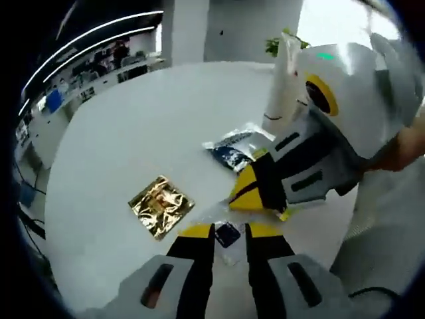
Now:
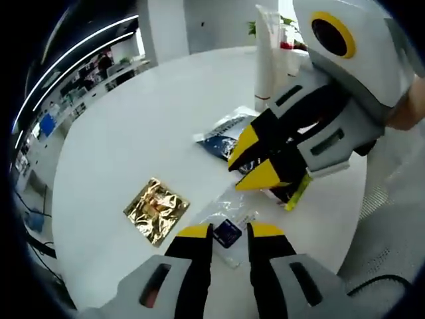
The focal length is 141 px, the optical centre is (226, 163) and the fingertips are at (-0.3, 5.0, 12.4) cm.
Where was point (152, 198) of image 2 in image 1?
[159, 194]
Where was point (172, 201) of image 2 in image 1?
[178, 199]
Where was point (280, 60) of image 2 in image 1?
[293, 85]
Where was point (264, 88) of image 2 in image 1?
[274, 109]
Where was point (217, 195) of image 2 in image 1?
[220, 200]
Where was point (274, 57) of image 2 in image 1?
[288, 82]
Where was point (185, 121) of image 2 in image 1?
[196, 127]
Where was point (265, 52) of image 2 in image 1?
[281, 76]
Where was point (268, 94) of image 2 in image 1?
[277, 115]
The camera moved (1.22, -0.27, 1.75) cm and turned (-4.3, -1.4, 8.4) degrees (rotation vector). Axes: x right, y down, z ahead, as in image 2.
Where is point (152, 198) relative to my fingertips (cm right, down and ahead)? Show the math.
Match in image 1: (159, 194)
Lens distortion: too large to triangulate
Depth ~ 14.5 cm
Right of the camera ~ -8.6 cm
Down from the camera ~ 4.0 cm
From the fingertips = (right, down, depth) - fingertips = (-8.6, 4.0, 14.5) - (-0.3, 5.0, 12.4) = (-8.3, -1.0, 2.1) cm
Between the fingers? no
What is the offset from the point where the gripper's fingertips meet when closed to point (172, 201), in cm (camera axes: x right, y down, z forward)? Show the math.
Match in image 1: (178, 199)
Lens distortion: too large to triangulate
Depth ~ 14.3 cm
Right of the camera ~ -5.9 cm
Down from the camera ~ 4.1 cm
From the fingertips = (right, down, depth) - fingertips = (-5.9, 4.1, 14.3) - (-0.3, 5.0, 12.4) = (-5.6, -0.9, 1.9) cm
Between the fingers? no
